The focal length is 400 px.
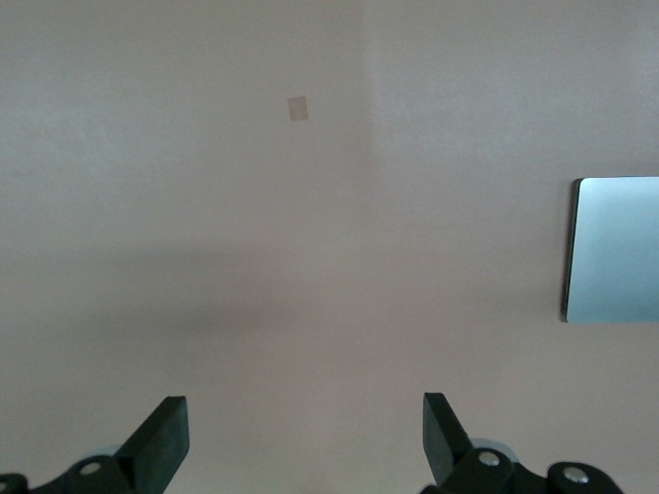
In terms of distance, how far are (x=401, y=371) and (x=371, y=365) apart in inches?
1.81

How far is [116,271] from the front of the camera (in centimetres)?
56.7

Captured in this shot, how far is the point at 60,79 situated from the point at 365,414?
2.077 feet

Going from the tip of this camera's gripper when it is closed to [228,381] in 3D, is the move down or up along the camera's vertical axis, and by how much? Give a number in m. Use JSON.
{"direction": "down", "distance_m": 0.134}

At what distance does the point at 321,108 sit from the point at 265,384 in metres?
0.41

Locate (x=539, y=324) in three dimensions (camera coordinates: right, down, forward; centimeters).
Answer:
(30.5, 10.8, 58.6)

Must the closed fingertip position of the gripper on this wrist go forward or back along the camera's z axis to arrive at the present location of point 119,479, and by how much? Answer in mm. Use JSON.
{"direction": "back", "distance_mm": 66}

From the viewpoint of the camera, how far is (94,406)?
0.61 metres

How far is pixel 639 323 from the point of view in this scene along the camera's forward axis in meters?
0.59

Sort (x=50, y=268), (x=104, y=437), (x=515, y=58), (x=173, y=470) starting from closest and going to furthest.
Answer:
(x=173, y=470), (x=515, y=58), (x=50, y=268), (x=104, y=437)

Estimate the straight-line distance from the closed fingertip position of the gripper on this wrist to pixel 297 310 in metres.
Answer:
0.42

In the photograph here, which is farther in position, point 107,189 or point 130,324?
point 130,324

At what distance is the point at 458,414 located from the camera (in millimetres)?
612

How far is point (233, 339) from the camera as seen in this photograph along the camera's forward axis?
0.59 metres

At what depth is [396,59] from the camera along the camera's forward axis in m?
0.52

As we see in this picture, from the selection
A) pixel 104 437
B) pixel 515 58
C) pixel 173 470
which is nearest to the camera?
pixel 173 470

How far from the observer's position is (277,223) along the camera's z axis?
1.824 feet

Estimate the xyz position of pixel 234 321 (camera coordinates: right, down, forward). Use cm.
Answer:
(-14.4, 10.3, 58.2)

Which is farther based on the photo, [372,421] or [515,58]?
[372,421]

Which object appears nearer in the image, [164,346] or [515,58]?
[515,58]

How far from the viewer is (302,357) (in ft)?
1.95

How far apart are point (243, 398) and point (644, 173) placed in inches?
25.93

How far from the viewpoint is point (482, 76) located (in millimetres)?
521

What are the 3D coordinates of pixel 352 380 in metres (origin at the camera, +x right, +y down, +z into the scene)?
(0.030, 0.194, 0.601)

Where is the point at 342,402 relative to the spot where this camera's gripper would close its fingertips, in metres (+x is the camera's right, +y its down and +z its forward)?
(0.025, 0.169, 0.443)

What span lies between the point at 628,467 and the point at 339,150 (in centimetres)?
67.4

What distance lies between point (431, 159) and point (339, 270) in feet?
0.65
